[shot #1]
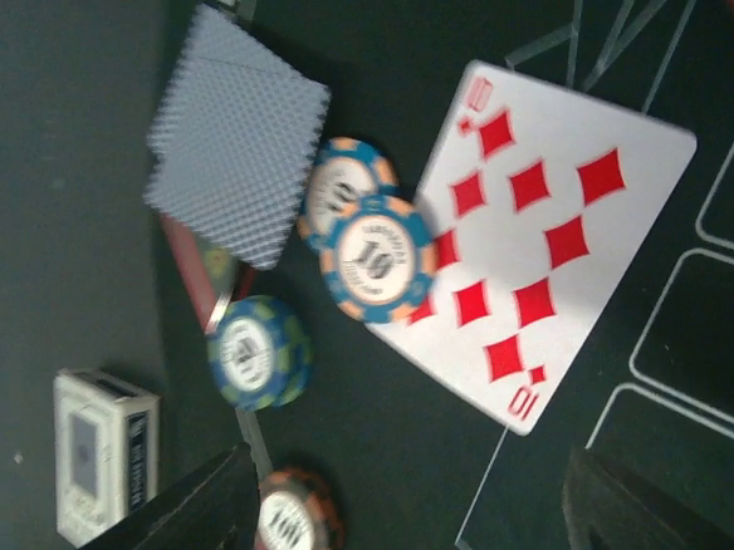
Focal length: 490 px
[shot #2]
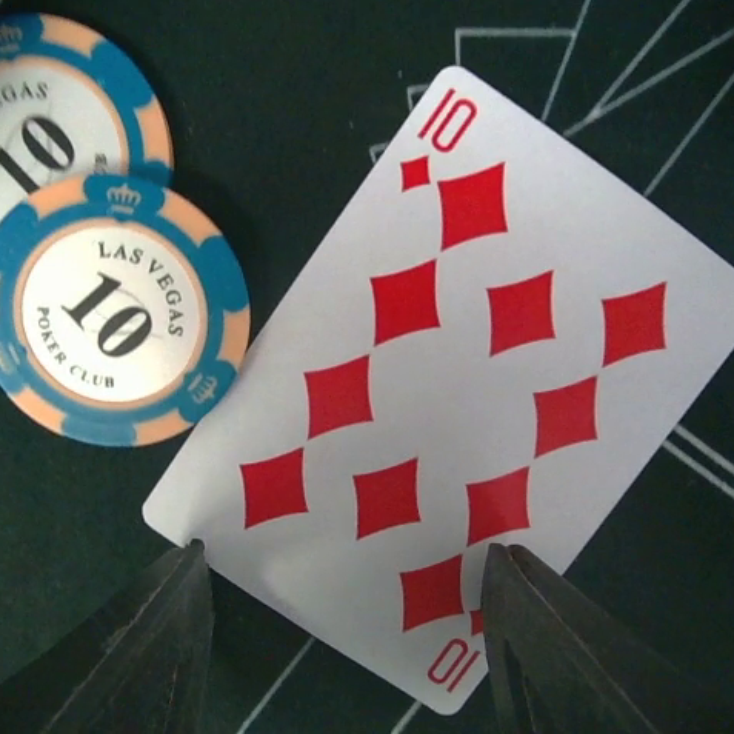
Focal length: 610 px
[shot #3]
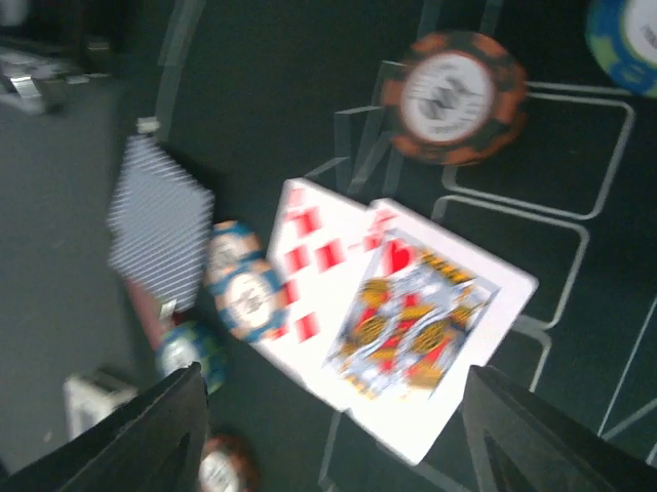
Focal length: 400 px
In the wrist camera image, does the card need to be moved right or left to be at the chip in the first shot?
left

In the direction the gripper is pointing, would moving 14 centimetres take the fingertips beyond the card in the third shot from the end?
yep

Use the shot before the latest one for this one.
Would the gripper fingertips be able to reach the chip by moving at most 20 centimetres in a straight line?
yep

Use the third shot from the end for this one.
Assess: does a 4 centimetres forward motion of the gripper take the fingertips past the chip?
nope

